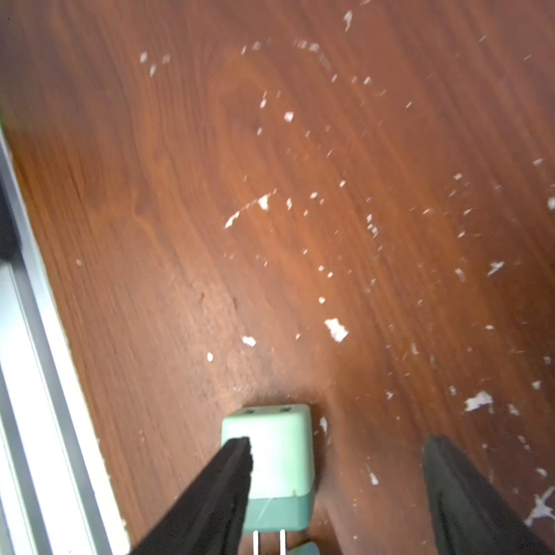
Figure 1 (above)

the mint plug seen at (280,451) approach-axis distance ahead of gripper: 3.3 cm
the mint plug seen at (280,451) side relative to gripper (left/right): Left
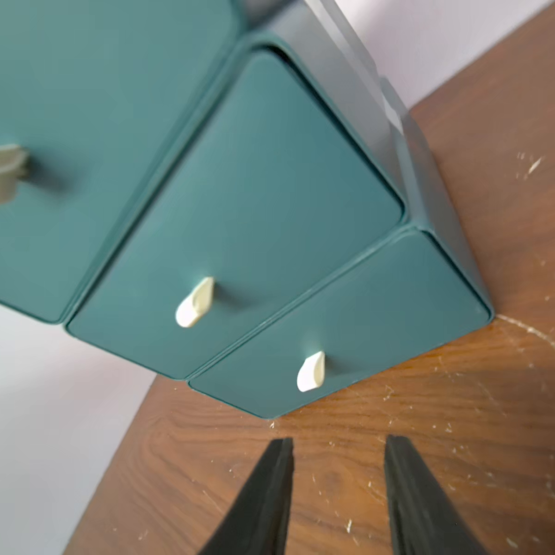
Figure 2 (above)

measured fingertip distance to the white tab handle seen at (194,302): 8.3 cm
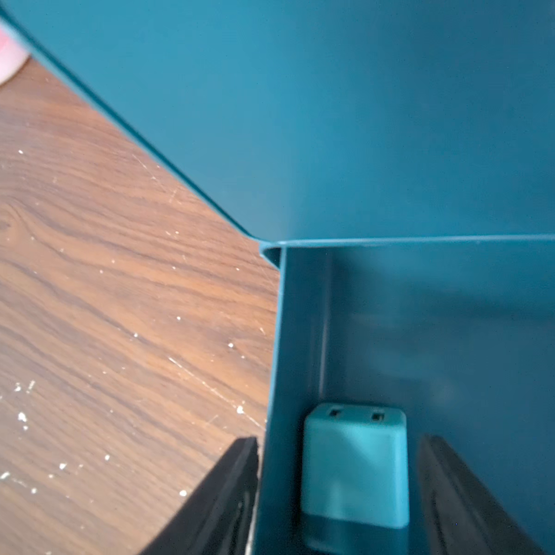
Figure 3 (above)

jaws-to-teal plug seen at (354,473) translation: Right: 0.7 cm, down: 2.5 cm, forward: 1.2 cm
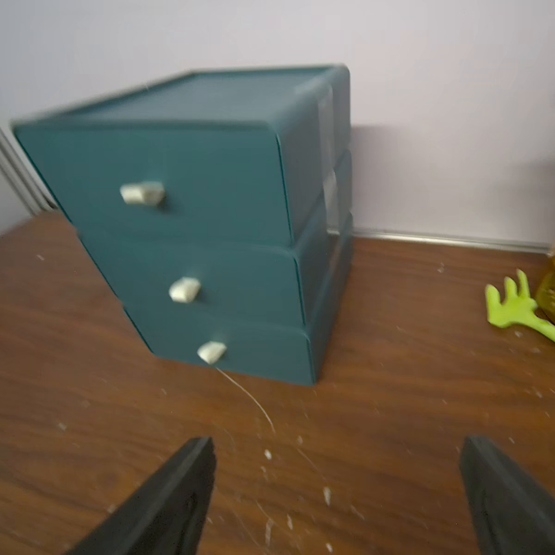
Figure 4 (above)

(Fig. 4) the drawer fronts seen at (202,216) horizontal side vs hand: Left
